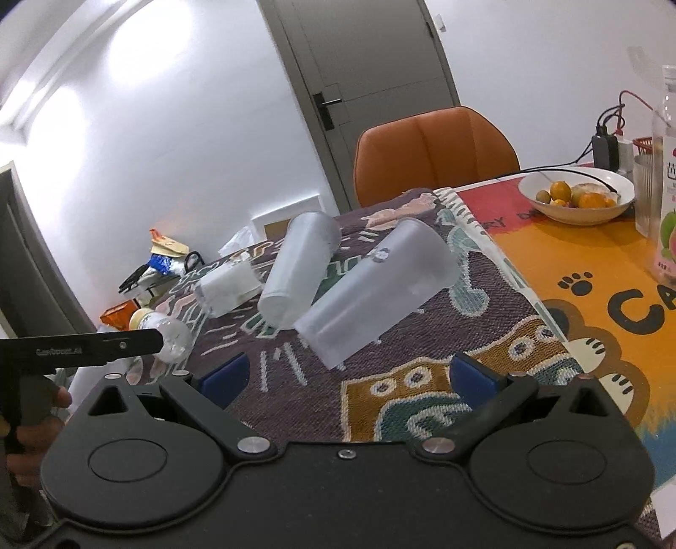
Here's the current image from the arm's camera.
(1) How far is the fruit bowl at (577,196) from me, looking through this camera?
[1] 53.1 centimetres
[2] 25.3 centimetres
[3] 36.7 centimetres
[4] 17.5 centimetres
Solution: [3]
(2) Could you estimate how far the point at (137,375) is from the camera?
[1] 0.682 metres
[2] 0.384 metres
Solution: [2]
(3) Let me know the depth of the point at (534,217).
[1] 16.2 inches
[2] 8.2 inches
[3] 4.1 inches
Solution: [1]
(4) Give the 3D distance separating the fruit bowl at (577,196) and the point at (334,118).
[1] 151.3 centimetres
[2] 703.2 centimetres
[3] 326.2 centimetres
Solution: [1]
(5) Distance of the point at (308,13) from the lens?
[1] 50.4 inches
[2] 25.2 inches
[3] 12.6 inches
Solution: [1]
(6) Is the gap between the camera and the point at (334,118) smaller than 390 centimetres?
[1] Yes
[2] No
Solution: [1]
